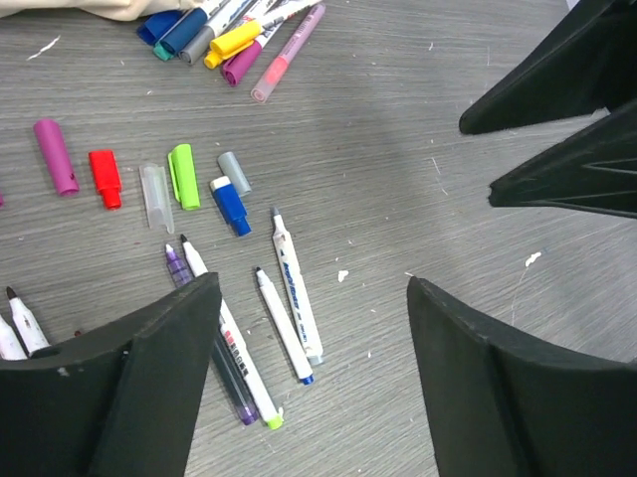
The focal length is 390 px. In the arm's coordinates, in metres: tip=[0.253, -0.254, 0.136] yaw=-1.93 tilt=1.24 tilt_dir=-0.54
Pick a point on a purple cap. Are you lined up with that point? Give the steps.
Purple cap: at (47, 129)
Spot straight below the gripper: (230, 314)
Gap right in the image: about -0.114 m
Gap up in the image: about 0.093 m
Image right, in the arm's axes = (cos(yaw), sin(yaw)) = (cos(-1.93), sin(-1.93)) = (-0.352, -0.936)
Image up, in the arm's axes = (-sin(yaw), cos(yaw)) = (0.936, -0.352)
Move = gap right * image right + gap up * image up = -0.114 * (-0.352, -0.936) + 0.093 * (0.936, -0.352) = (0.127, 0.074) m
Goal = tip + move = (0.253, -0.254) + (0.127, 0.074) = (0.380, -0.180) m
Distance to move = sqrt(0.127^2 + 0.074^2) = 0.147 m
Lined up (within 0.02 m)? 0.147 >= 0.02, so no
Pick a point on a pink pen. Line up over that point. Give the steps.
Pink pen: at (275, 72)
Spot straight below the gripper: (230, 314)
Gap right in the image: about 0.016 m
Gap up in the image: about 0.183 m
Image right, in the arm's axes = (cos(yaw), sin(yaw)) = (cos(-1.93), sin(-1.93)) = (-0.352, -0.936)
Image up, in the arm's axes = (-sin(yaw), cos(yaw)) = (0.936, -0.352)
Move = gap right * image right + gap up * image up = 0.016 * (-0.352, -0.936) + 0.183 * (0.936, -0.352) = (0.166, -0.079) m
Goal = tip + move = (0.253, -0.254) + (0.166, -0.079) = (0.419, -0.333) m
Distance to move = sqrt(0.166^2 + (-0.079)^2) = 0.184 m
Lined up before moving (within 0.02 m)? 0.184 >= 0.02, so no
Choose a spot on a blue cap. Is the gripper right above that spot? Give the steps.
Blue cap: at (224, 193)
Spot straight below the gripper: (230, 314)
Gap right in the image: about -0.013 m
Gap up in the image: about 0.077 m
Image right, in the arm's axes = (cos(yaw), sin(yaw)) = (cos(-1.93), sin(-1.93)) = (-0.352, -0.936)
Image up, in the arm's axes = (-sin(yaw), cos(yaw)) = (0.936, -0.352)
Move = gap right * image right + gap up * image up = -0.013 * (-0.352, -0.936) + 0.077 * (0.936, -0.352) = (0.077, -0.015) m
Goal = tip + move = (0.253, -0.254) + (0.077, -0.015) = (0.330, -0.269) m
Distance to move = sqrt(0.077^2 + (-0.015)^2) = 0.078 m
Lined up (within 0.02 m)? 0.078 >= 0.02, so no
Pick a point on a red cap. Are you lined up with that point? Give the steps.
Red cap: at (103, 159)
Spot straight below the gripper: (230, 314)
Gap right in the image: about -0.084 m
Gap up in the image: about 0.083 m
Image right, in the arm's axes = (cos(yaw), sin(yaw)) = (cos(-1.93), sin(-1.93)) = (-0.352, -0.936)
Image up, in the arm's axes = (-sin(yaw), cos(yaw)) = (0.936, -0.352)
Move = gap right * image right + gap up * image up = -0.084 * (-0.352, -0.936) + 0.083 * (0.936, -0.352) = (0.107, 0.049) m
Goal = tip + move = (0.253, -0.254) + (0.107, 0.049) = (0.360, -0.205) m
Distance to move = sqrt(0.107^2 + 0.049^2) = 0.118 m
Lined up (within 0.02 m)? 0.118 >= 0.02, so no
